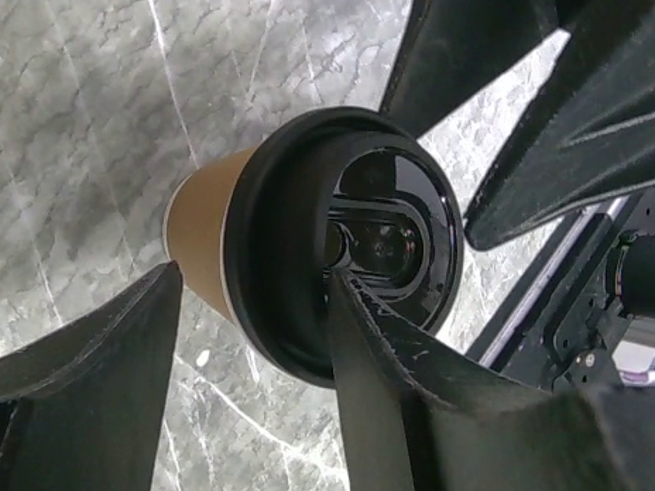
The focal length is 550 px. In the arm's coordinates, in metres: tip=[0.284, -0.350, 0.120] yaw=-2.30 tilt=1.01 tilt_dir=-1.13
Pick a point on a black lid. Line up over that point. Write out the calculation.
Black lid: at (383, 243)
Spot straight below the gripper: (250, 275)
Offset right in the image ≈ 0.044 m
Offset up in the image ≈ 0.009 m
Image right, in the arm's axes = (cos(yaw), sin(yaw)) = (cos(-2.30), sin(-2.30)) = (-0.666, -0.746)
Image up, in the arm's axes = (-sin(yaw), cos(yaw)) = (0.746, -0.666)
Move = offset right × image right + offset up × image up = 0.044 × (-0.666, -0.746) + 0.009 × (0.746, -0.666) = (-0.023, -0.039) m
Goal = tip + move = (0.284, -0.350) + (-0.023, -0.039) = (0.261, -0.389) m
Distance to move = √((-0.023)² + (-0.039)²) = 0.045 m
Lined up to begin with (within 0.02 m)? 0.045 ≥ 0.02, so no
